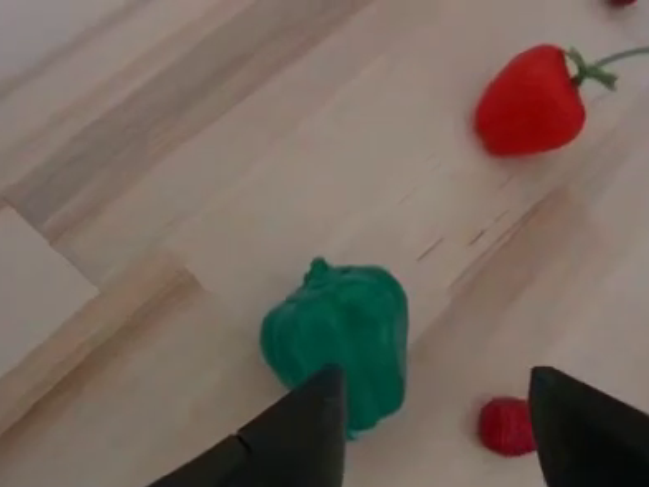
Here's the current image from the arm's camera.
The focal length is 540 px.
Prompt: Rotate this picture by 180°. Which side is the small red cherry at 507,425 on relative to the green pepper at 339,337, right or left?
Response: Left

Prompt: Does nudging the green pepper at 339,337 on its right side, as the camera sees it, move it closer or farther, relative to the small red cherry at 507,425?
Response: Farther

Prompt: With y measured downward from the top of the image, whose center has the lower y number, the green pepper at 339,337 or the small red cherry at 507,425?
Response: The green pepper

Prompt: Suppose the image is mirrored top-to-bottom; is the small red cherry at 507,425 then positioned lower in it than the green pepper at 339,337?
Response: No

